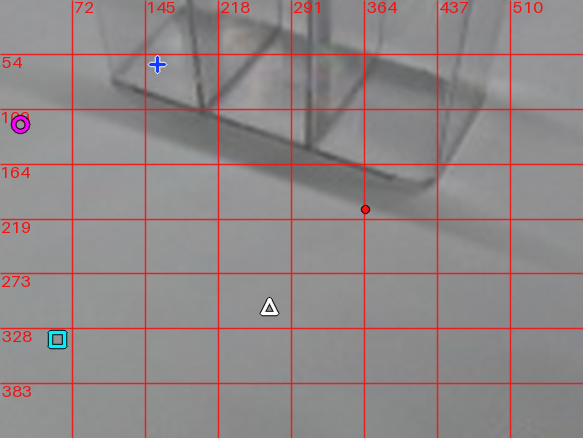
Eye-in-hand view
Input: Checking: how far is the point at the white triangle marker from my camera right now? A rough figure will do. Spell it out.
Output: Two hundred twenty-nine millimetres.
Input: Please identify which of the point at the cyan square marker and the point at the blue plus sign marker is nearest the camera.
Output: The point at the cyan square marker.
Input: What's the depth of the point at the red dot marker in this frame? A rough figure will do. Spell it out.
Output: Two hundred fifty-five millimetres.
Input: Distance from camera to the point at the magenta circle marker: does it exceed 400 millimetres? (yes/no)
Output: No.
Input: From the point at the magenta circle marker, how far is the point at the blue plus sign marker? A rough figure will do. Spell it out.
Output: Fifty-four millimetres.
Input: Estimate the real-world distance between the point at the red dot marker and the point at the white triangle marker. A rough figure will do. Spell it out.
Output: Forty-eight millimetres.
